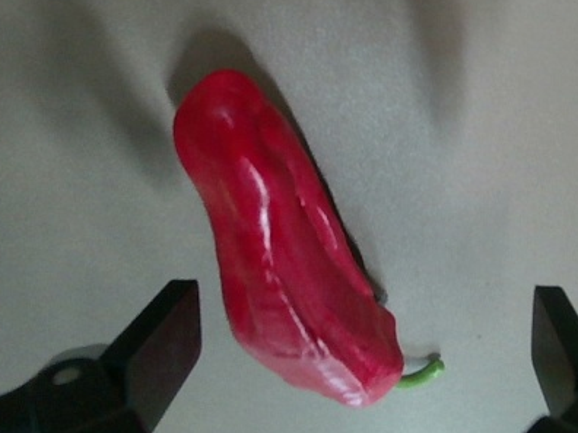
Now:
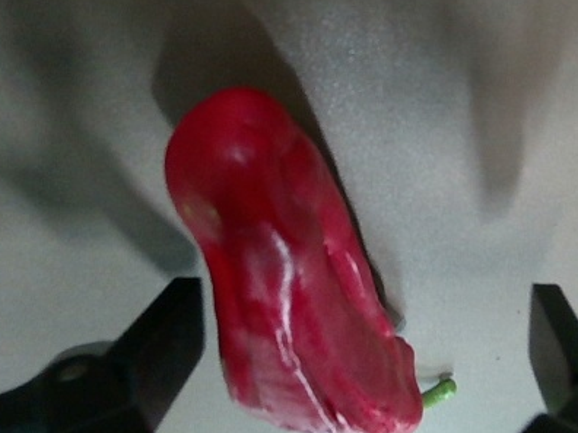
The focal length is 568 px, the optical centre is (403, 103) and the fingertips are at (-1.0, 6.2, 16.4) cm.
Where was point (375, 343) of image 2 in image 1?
[352, 293]
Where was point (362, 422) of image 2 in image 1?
[343, 354]
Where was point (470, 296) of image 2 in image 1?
[441, 268]
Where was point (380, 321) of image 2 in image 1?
[356, 277]
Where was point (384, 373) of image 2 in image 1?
[362, 320]
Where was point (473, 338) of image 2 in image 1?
[453, 315]
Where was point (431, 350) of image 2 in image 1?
[415, 327]
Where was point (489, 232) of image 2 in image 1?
[447, 203]
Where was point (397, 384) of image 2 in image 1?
[376, 334]
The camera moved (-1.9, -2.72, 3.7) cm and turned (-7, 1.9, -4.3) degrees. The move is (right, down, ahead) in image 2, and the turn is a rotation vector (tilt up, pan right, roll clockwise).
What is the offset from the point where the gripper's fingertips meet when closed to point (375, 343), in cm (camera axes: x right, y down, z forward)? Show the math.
In image 1: (352, 293)
Lens distortion: small
Without the rotation = (352, 293) rotated by (7, -1.9, 4.3) degrees = (324, 214)
Parallax in y = 214 - 343 = -129 px
Pixels from centre = 214 - 103 = 111 px
Depth = (focal length × move down - pixels from centre × move ahead) / parallax = (568 × (-2.72) - 111 × 3.7) / (-129) = (-1544.96 - 410.7) / (-129) = -1955.66 / (-129) = 15.2 cm
Right of the camera = (x - centre x) × depth / focal length = (375 - 403) × 15.2 / 568 = -0.7 cm
Down from the camera = (y - centre y) × depth / focal length = (343 - 103) × 15.2 / 568 = 6.4 cm
From the fingertips = (right, down, depth) - fingertips = (-0.7, 6.4, 15.2) - (-1.0, 6.2, 16.4) = (0.3, 0.2, -1.2) cm
Is that point where the fingertips would close? yes
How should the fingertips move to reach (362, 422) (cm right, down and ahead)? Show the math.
In image 1: (343, 354)
Lens distortion: small
Without the rotation = (343, 354) rotated by (7, -1.9, 4.3) degrees = (312, 270)
Parallax in y = 270 - 422 = -152 px
Pixels from centre = 270 - 103 = 167 px
Depth = (focal length × move down - pixels from centre × move ahead) / parallax = (568 × (-2.72) - 167 × 3.7) / (-152) = (-1544.96 - 617.9) / (-152) = -2162.86 / (-152) = 14.2 cm
Right of the camera = (x - centre x) × depth / focal length = (362 - 403) × 14.2 / 568 = -1.0 cm
Down from the camera = (y - centre y) × depth / focal length = (422 - 103) × 14.2 / 568 = 8.0 cm
From the fingertips = (right, down, depth) - fingertips = (-1.0, 8.0, 14.2) - (-1.0, 6.2, 16.4) = (0.0, 1.8, -2.2) cm
Is that point where the fingertips would close? maybe
